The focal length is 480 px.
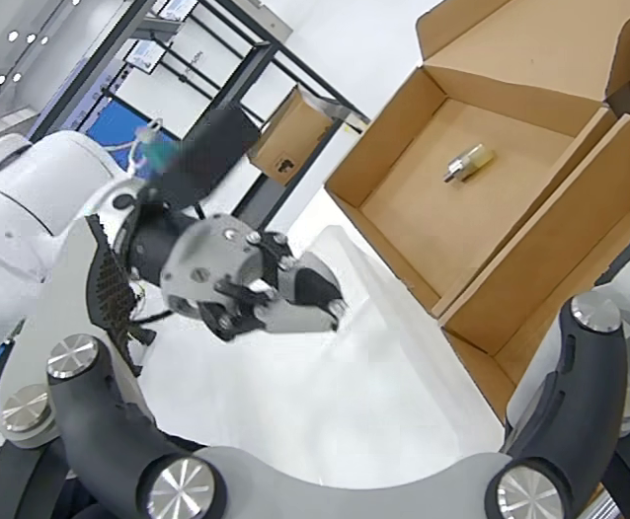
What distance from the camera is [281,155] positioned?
147.8 centimetres

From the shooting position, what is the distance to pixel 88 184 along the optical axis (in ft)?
1.26

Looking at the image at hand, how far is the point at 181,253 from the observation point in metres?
0.34

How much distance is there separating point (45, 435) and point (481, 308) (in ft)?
1.04

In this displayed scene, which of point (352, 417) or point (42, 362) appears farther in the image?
point (352, 417)

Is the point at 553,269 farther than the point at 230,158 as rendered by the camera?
Yes

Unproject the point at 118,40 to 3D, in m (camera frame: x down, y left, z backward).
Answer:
(-0.582, 0.537, -1.246)

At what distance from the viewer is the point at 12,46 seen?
15.621 ft

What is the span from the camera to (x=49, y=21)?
4775mm

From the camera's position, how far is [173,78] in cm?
332.9

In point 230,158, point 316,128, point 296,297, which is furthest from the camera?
point 316,128

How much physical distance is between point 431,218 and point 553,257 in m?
0.19

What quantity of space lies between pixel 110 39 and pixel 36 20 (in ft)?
14.99

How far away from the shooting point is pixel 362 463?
462mm

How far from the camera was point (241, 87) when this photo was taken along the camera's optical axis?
1.41m

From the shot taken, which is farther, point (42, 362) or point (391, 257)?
point (391, 257)

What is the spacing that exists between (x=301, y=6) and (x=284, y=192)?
145.01 inches

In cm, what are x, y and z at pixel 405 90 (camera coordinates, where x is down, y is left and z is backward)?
(-22.4, -10.9, -59.3)

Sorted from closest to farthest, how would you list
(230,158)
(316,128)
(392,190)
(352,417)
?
(230,158) → (352,417) → (392,190) → (316,128)

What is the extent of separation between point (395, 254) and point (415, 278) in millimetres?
59

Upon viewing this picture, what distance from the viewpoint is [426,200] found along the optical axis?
0.55 metres

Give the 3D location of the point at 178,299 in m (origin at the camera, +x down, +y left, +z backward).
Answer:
(0.023, 0.093, -0.340)

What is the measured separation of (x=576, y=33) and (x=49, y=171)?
479 mm
